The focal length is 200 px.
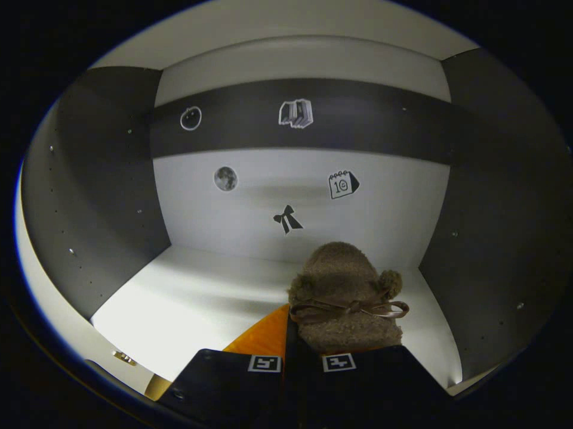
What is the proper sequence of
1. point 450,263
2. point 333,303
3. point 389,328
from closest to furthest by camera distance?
point 389,328 → point 333,303 → point 450,263

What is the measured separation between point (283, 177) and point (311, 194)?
4.9 cm

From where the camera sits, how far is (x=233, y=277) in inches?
10.99

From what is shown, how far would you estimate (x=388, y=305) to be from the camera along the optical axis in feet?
0.311

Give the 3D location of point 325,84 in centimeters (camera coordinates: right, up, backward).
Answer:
(4.9, 20.2, -20.0)

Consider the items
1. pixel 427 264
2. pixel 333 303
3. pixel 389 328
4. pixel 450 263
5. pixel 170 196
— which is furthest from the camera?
pixel 170 196

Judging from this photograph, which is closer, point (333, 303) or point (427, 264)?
point (333, 303)

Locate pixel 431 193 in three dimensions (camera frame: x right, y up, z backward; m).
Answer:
(0.219, 0.038, -0.229)

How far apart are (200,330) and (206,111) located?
0.347 metres

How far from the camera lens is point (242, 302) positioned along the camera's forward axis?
22.8 cm

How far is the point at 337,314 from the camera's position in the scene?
0.313 ft

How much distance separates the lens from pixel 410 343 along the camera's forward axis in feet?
0.446

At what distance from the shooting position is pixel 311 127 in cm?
23.1

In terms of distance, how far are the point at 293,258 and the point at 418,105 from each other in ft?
1.133

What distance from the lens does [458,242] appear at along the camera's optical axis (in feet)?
0.574

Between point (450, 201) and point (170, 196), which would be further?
point (170, 196)

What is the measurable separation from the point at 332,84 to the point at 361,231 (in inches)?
9.92

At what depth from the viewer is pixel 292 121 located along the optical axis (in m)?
0.232

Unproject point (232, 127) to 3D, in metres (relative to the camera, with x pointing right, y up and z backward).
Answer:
(-0.081, 0.144, -0.246)

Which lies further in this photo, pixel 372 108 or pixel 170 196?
pixel 170 196

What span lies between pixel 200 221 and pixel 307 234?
19.2 cm

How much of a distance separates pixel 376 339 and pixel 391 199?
22.9 cm

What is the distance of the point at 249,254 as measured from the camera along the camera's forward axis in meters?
0.332
